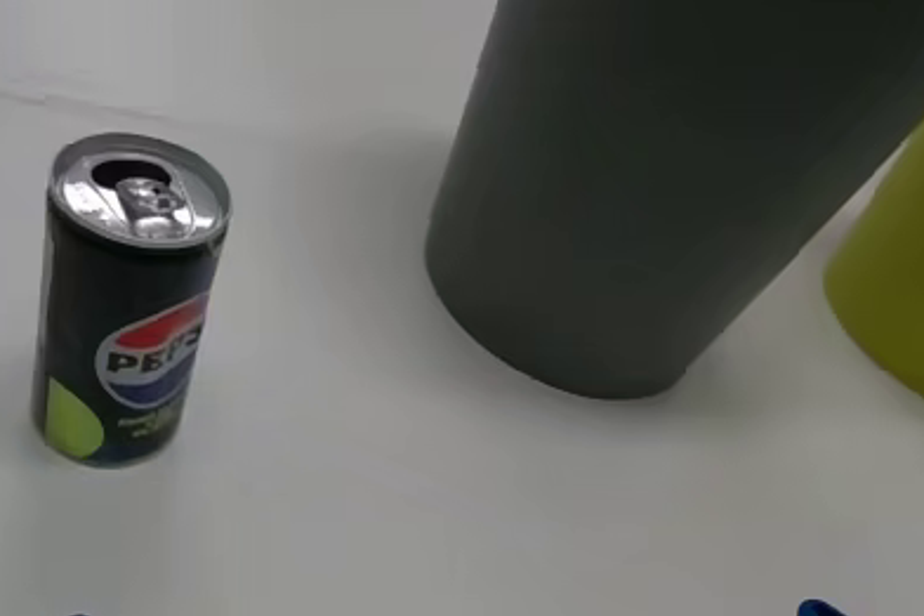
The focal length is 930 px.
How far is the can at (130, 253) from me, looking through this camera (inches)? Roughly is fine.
10 in.

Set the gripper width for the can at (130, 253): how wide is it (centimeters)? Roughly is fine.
5 cm.

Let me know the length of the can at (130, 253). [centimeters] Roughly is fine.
11 cm.

